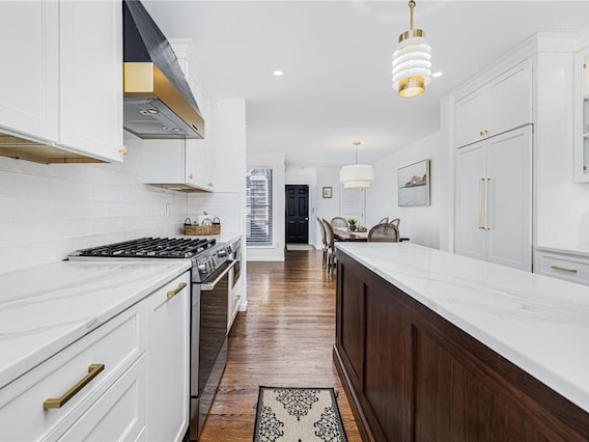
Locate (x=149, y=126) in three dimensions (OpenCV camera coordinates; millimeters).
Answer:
(-988, -646, 2017)

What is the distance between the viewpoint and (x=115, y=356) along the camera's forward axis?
845 millimetres

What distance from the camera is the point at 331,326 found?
3.03 meters

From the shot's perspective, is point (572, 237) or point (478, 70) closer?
point (572, 237)

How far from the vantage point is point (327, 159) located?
26.6 ft

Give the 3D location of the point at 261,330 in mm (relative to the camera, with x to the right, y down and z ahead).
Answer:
(-319, 1054, 2896)

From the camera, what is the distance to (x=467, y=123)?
338 centimetres

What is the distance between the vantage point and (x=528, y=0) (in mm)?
2093

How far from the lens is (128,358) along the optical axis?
0.92 metres

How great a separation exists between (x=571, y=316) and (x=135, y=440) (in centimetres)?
126

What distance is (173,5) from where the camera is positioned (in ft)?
6.54

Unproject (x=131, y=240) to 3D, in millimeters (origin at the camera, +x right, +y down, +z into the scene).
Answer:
(-1154, 135, 2083)

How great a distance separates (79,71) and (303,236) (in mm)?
10127

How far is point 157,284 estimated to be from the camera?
110cm

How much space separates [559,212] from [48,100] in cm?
341

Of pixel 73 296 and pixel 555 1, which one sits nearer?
pixel 73 296

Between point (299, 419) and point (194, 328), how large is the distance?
2.59 ft

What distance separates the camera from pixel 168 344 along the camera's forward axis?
48.7 inches

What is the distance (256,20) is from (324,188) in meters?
7.24

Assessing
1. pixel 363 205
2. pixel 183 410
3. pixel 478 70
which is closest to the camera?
pixel 183 410

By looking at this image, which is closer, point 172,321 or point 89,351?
point 89,351

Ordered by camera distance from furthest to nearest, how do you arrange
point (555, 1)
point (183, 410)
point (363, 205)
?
point (363, 205), point (555, 1), point (183, 410)

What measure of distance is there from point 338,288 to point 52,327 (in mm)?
1834
